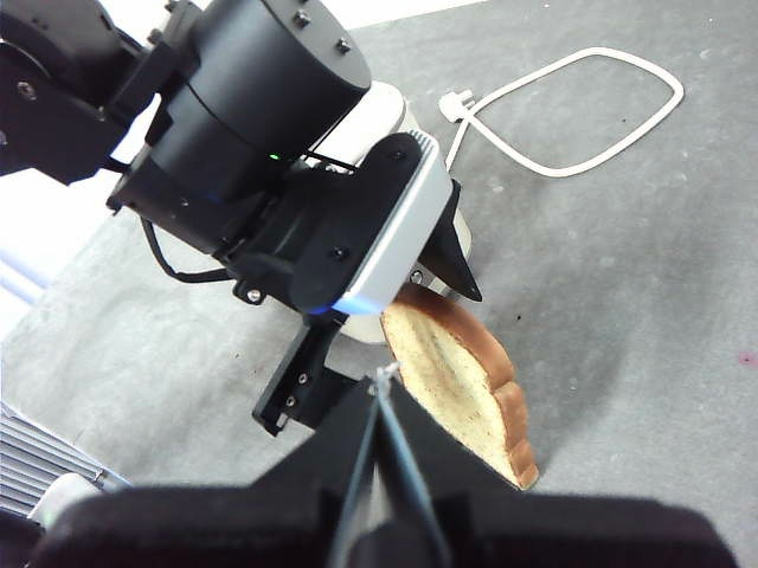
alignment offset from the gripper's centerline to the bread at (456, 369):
0.040 meters to the right and 0.087 meters down.
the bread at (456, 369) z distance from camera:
0.310 meters.
